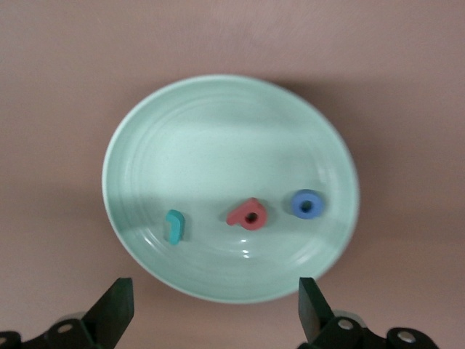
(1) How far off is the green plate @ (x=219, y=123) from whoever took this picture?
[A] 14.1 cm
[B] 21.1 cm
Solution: B
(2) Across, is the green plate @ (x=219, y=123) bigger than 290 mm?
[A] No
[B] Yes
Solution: A
